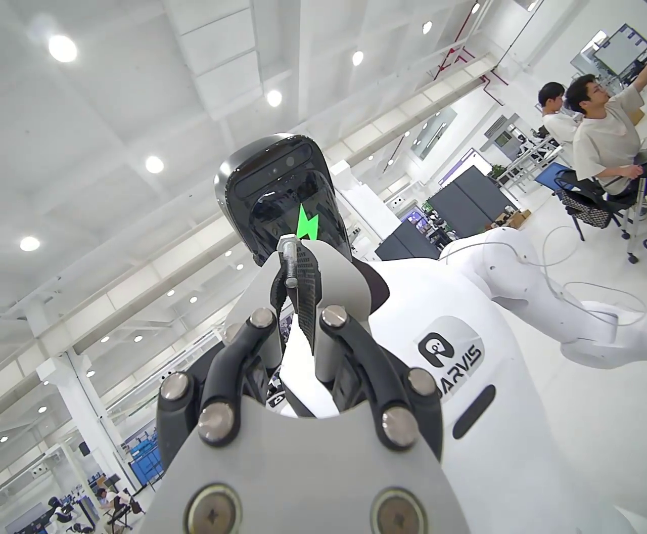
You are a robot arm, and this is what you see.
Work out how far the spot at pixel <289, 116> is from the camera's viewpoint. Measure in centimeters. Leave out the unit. 376.3
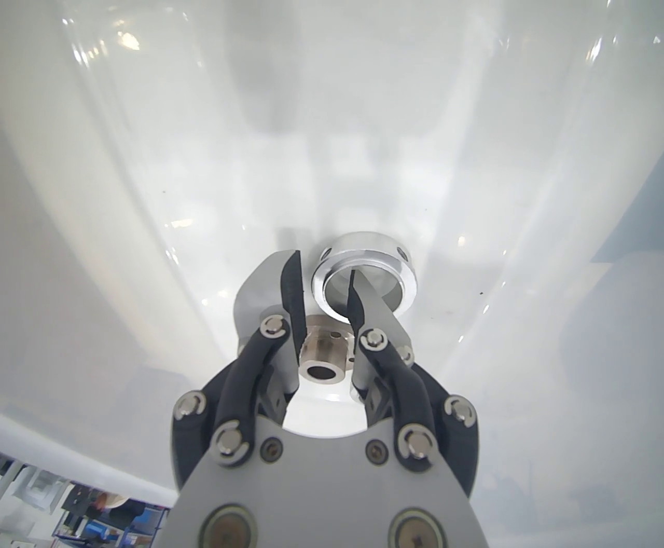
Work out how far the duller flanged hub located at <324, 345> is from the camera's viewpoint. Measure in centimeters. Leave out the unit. 14.8
